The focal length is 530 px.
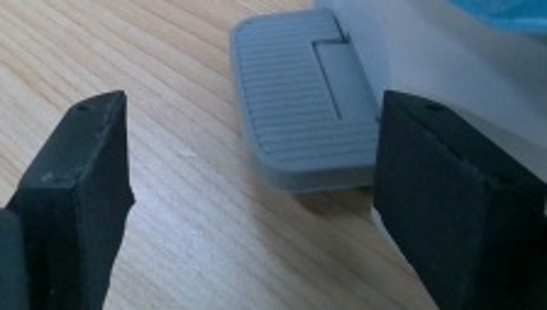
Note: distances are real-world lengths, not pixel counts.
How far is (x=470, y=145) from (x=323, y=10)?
115 millimetres

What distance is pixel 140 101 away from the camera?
201 millimetres

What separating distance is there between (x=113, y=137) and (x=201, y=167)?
9.6cm

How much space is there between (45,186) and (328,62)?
0.392 ft

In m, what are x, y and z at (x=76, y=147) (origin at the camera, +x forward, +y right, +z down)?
(0.077, -0.030, -0.001)

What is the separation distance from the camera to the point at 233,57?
0.17m

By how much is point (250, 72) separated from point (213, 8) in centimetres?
8.0

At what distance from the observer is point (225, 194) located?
0.581ft

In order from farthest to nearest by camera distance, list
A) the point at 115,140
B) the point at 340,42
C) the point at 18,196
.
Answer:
1. the point at 340,42
2. the point at 115,140
3. the point at 18,196

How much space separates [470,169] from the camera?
0.256 ft

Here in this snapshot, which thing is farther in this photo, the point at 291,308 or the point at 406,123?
the point at 291,308

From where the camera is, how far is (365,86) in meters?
0.17

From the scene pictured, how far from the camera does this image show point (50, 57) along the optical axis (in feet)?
0.71

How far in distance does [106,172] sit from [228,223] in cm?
9.1

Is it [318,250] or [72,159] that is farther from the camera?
[318,250]

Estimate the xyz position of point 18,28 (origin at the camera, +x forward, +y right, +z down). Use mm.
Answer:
(226, -116, -58)

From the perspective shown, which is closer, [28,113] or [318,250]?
[318,250]

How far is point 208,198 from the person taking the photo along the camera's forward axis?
17.6 cm

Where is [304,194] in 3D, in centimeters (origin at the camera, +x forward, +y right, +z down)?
(17.7, 0.9, 1.2)

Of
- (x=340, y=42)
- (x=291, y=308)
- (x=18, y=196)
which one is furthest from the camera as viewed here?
(x=340, y=42)

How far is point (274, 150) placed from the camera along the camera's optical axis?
0.15 metres

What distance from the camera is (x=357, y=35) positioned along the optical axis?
169 millimetres
